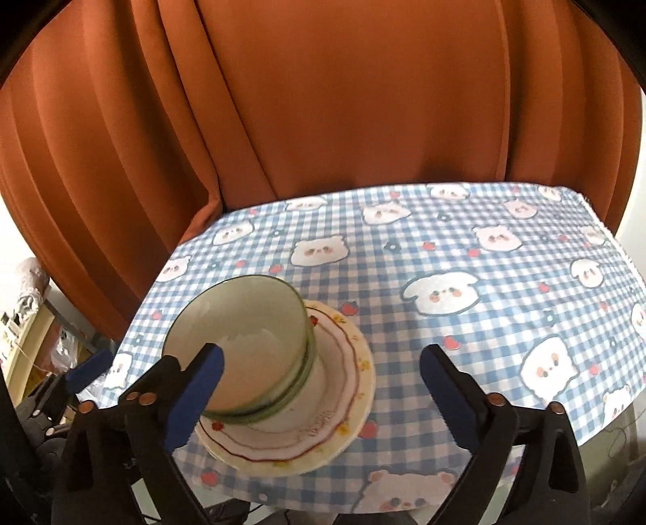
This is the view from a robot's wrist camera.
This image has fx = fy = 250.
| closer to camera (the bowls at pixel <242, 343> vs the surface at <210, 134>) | the bowls at pixel <242, 343> |
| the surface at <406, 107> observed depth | 40 cm |
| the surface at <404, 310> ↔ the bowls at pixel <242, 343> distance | 21 cm |
